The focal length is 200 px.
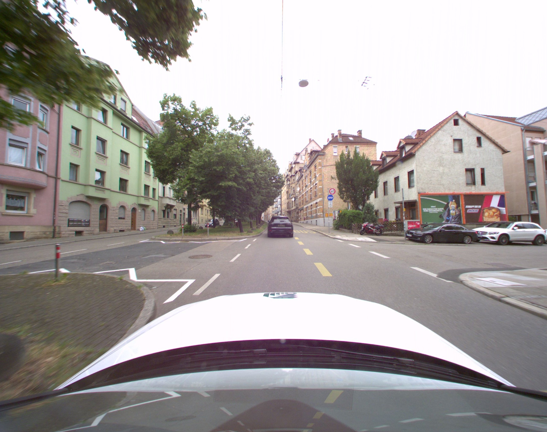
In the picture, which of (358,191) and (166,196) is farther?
(166,196)

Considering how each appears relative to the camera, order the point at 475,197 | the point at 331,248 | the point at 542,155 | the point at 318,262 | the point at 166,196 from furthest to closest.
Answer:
the point at 166,196
the point at 542,155
the point at 475,197
the point at 331,248
the point at 318,262

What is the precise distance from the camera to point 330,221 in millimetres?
33121

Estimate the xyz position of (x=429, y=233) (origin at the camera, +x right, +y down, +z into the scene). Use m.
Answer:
(10.42, 1.29, 14.04)

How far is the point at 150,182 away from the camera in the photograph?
96.0 ft

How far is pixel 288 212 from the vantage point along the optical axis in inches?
2693

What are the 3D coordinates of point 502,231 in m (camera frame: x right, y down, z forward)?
(15.23, 1.12, 13.87)

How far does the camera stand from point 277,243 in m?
11.4

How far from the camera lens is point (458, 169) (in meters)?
18.4

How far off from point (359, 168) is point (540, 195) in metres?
16.9

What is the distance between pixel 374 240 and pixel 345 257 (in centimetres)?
784

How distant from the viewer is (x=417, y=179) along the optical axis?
722 inches

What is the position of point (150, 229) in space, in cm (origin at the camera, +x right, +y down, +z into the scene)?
(-1800, 203, 2908)

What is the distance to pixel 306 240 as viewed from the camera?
13.0 m

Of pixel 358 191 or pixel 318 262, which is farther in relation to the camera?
pixel 358 191

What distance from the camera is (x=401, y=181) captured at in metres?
20.6

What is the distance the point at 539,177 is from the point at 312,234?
22394 millimetres

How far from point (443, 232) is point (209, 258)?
49.5ft

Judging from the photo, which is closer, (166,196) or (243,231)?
(243,231)

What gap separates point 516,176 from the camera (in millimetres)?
21163

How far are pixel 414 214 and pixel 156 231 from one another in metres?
29.8

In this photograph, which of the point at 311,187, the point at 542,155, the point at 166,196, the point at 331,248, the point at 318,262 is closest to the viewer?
the point at 318,262

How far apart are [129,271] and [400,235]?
19.1 m
